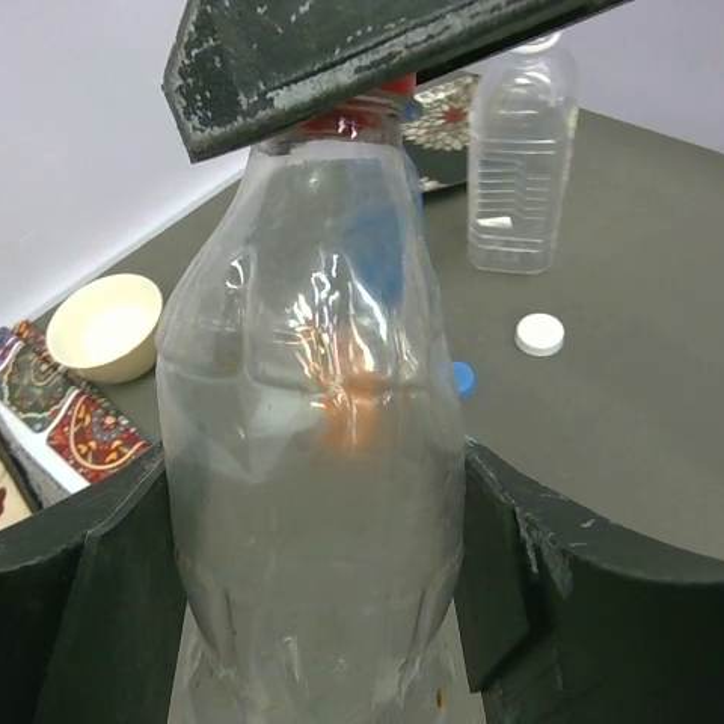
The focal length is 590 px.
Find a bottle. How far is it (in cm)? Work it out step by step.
Location: (525, 101)
Opposite edges: (469, 151), (570, 154)
Size in pixels = √((570 - 469)² + (154 - 151)²) = 101 px
Physical size ≈ 8.1 cm
Depth = focal length · physical size / size in pixels = 590 · 8.1 / 101 = 47.3 cm
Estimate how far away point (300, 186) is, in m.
0.095
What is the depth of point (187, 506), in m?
0.106
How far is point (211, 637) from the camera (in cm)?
10.8
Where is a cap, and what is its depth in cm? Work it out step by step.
Location: (539, 338)
Opposite edges: (516, 335), (563, 335)
Size in pixels = 563 - 516 = 47 px
Physical size ≈ 3.9 cm
Depth = focal length · physical size / size in pixels = 590 · 3.9 / 47 = 49.0 cm
